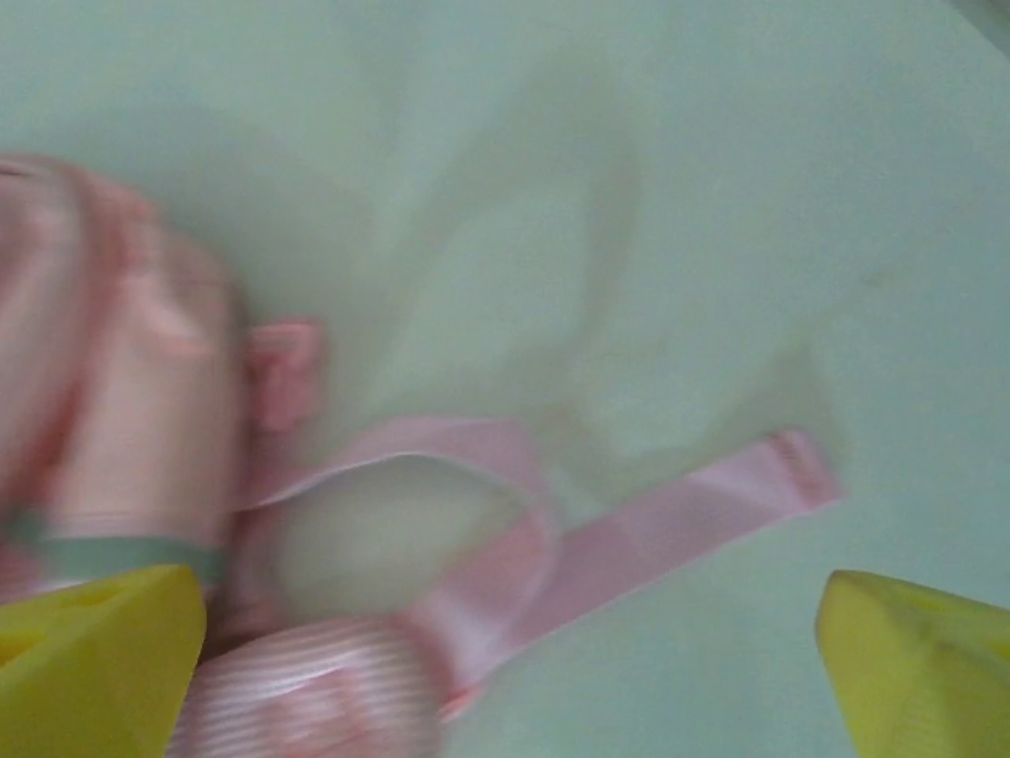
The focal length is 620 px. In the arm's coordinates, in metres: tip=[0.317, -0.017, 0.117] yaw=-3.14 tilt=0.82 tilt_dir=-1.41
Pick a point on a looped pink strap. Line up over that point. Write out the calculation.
Looped pink strap: pixel (475, 491)
Going straight down, the gripper lands at: (564, 600)
Gap right in the picture ≈ -0.029 m
Gap up in the picture ≈ 0.034 m
Picture right, in the arm's axes = (cos(yaw), sin(yaw)) = (cos(-3.14), sin(-3.14)) = (-1.000, -0.002)
Picture up, in the arm's axes = (-sin(yaw), cos(yaw)) = (0.002, -1.000)
Move = gap right × picture right + gap up × picture up = -0.029 × (-1.000, -0.002) + 0.034 × (0.002, -1.000) = (0.029, -0.034) m
New position = tip + move = (0.317, -0.017) + (0.029, -0.034) = (0.346, -0.051) m
Length of the move = √(0.029² + (-0.034)²) = 0.045 m
Lined up before moving (within 0.02 m)? 0.045 ≥ 0.02, so no
